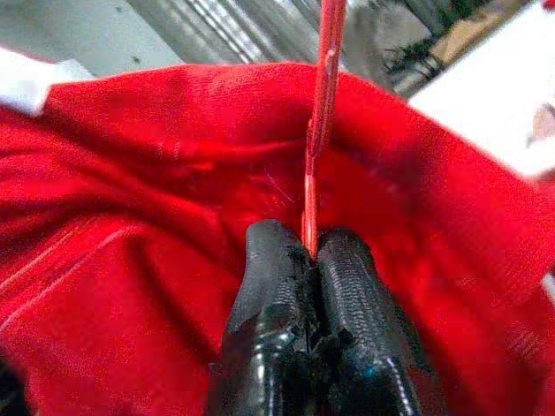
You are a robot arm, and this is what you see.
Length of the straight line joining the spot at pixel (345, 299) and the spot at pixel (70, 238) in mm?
Around 95 millimeters.
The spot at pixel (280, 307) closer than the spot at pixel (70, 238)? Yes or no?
Yes.
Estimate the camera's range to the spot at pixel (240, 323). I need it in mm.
Around 62 millimeters.
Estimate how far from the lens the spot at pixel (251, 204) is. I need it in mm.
Around 127 millimeters.
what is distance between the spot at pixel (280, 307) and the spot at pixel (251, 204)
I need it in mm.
Around 69 millimeters.
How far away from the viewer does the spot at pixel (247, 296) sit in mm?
Around 65 millimeters.
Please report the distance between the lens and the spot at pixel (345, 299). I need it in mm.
Around 65 millimeters.
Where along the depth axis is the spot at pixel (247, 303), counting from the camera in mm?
Around 64 millimeters.
